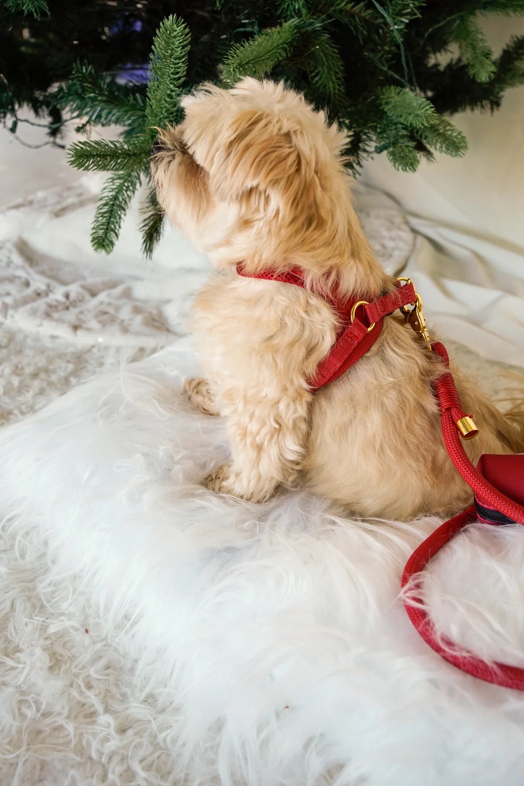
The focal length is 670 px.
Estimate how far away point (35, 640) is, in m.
0.43
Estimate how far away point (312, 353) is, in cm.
45.2
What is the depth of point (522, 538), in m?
0.43
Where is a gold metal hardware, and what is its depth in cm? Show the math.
Pixel: (415, 315)
Edges: (402, 277), (430, 348)
Size in pixels = √((430 - 402)² + (348 - 277)²) = 76 px
Real size ≈ 5.7 cm
Distance = focal length · real size / size in pixels = 670 · 5.7 / 76 = 50.2 cm
